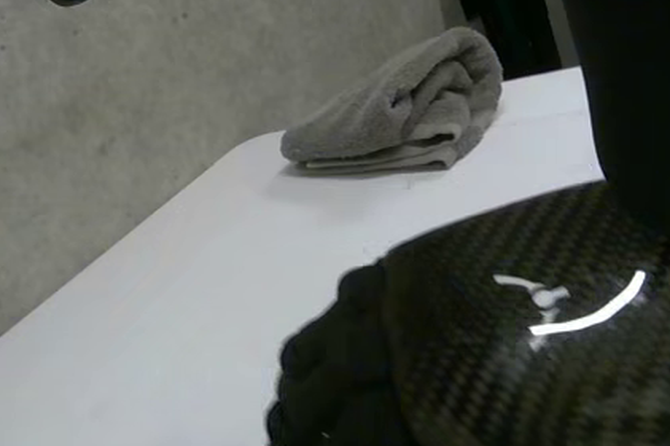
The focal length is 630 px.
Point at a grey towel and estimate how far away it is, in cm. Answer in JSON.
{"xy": [401, 121], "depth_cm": 57.5}
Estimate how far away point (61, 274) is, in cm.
70.8
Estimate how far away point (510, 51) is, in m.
1.875
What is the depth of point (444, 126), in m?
0.585
